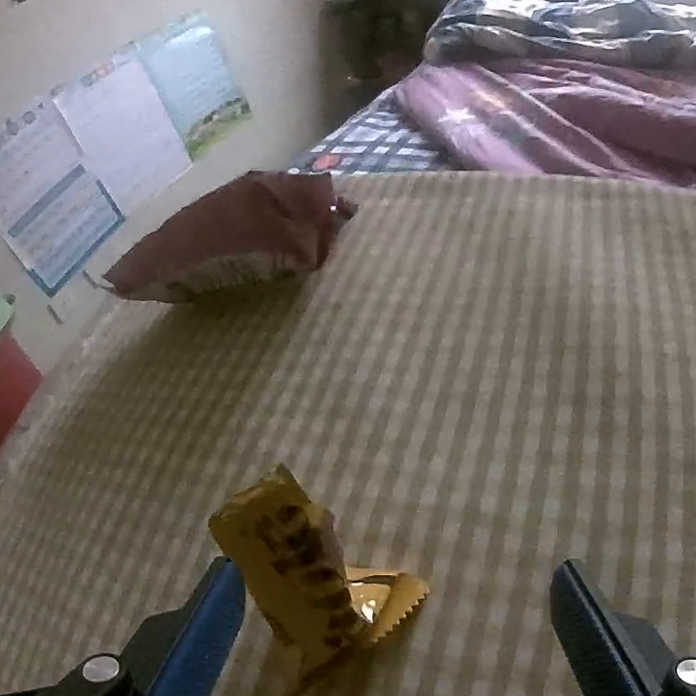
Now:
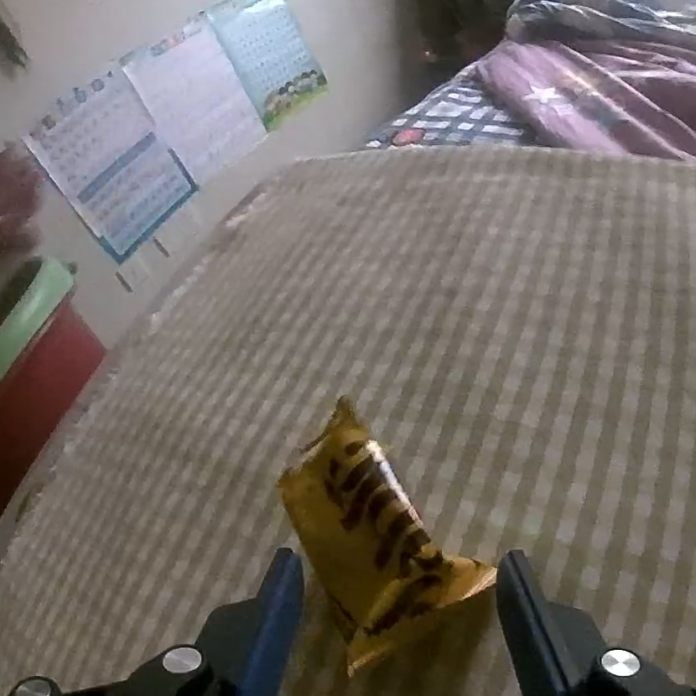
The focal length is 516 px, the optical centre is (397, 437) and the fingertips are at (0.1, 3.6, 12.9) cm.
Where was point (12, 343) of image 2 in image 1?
out of view
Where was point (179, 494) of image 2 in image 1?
[111, 496]
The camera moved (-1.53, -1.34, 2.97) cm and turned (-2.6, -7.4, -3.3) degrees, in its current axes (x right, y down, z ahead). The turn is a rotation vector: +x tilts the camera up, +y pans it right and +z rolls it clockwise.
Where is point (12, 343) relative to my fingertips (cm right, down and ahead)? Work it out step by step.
Match in image 1: out of view, so can't triangulate
Estimated depth ≈ 21.8 cm
Right of the camera ≈ -20.8 cm
Down from the camera ≈ -5.1 cm
From the fingertips = (right, down, depth) - fingertips = (-20.8, -5.1, 21.8) - (0.1, 3.6, 12.9) = (-20.9, -8.7, 8.9) cm
Would the fingertips close on that exact spot? no
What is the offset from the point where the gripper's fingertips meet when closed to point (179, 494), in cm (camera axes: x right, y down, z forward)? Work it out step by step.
Match in image 1: (111, 496)
Lens distortion: large, but it has little effect on this depth
Without the rotation = (111, 496) rotated by (2.6, 7.4, 3.3) degrees = (191, 456)
Disparity in y = 456 - 494 = -38 px
Pixels from centre = 456 - 437 = 19 px
Depth = (focal length × move down - pixels from centre × move ahead) / disparity = (516 × (-1.34) - 19 × 2.97) / (-38) = (-691.44 - 56.43) / (-38) = -747.87 / (-38) = 19.7 cm
Right of the camera ≈ -9.0 cm
Down from the camera ≈ 2.3 cm
From the fingertips = (right, down, depth) - fingertips = (-9.0, 2.3, 19.7) - (0.1, 3.6, 12.9) = (-9.1, -1.3, 6.8) cm
Would the fingertips close on that exact spot? no
